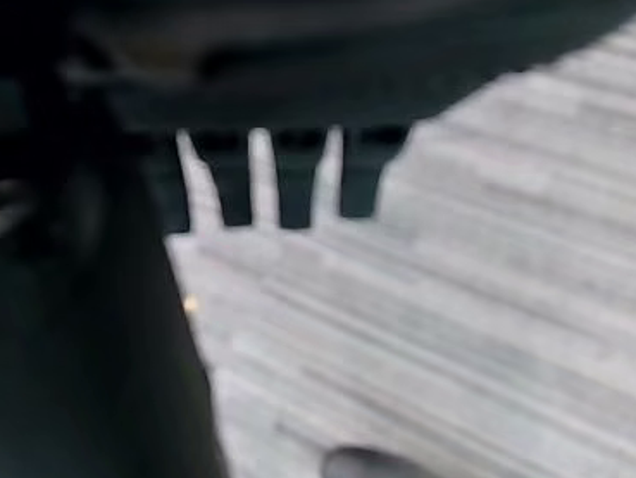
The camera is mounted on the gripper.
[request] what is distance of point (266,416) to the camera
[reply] roughly 25 in
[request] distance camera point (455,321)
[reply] roughly 24 in
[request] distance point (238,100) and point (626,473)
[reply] roughly 25 in
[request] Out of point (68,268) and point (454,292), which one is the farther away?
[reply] point (454,292)
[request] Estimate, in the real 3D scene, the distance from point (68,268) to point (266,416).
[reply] roughly 23 in
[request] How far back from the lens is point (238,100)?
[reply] roughly 3 in
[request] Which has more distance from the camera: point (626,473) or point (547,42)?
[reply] point (626,473)
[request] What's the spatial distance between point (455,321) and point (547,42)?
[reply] roughly 23 in
